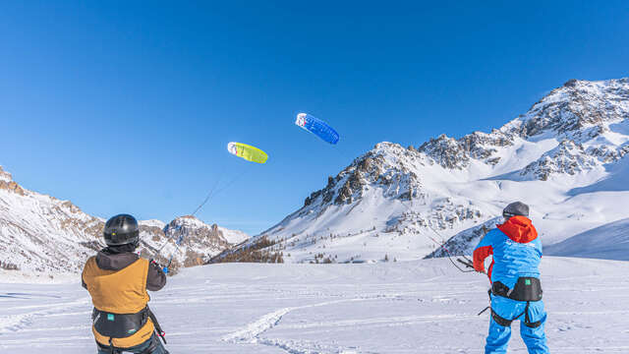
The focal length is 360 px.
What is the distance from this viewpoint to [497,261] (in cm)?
518

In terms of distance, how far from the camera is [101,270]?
373 centimetres

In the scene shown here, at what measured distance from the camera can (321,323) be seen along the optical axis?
33.4ft

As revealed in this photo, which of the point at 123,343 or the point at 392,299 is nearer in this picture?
the point at 123,343

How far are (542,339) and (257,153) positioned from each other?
15.2m

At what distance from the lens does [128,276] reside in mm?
3752

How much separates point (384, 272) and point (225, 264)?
18.4 m

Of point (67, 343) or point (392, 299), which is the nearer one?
point (67, 343)

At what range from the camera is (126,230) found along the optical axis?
3.96m

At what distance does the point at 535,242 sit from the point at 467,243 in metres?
59.9

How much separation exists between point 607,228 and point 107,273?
165 ft

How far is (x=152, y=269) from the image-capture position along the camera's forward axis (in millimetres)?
3988

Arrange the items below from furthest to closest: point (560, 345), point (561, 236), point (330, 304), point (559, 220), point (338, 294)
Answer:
1. point (559, 220)
2. point (561, 236)
3. point (338, 294)
4. point (330, 304)
5. point (560, 345)

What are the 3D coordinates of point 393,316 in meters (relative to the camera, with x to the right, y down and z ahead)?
(2.48, 4.36, 11.13)

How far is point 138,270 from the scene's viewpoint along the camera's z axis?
12.6ft

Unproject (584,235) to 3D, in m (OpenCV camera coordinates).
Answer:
(31.63, 6.86, 41.66)

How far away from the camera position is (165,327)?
9.88 metres

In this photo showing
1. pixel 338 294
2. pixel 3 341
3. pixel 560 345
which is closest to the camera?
pixel 560 345

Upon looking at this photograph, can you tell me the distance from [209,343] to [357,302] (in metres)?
8.35

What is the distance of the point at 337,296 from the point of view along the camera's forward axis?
17250mm

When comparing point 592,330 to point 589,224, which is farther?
point 589,224

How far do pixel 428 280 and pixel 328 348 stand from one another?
18.8 m

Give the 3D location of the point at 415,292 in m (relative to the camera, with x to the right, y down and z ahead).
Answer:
(5.08, 5.83, 17.92)
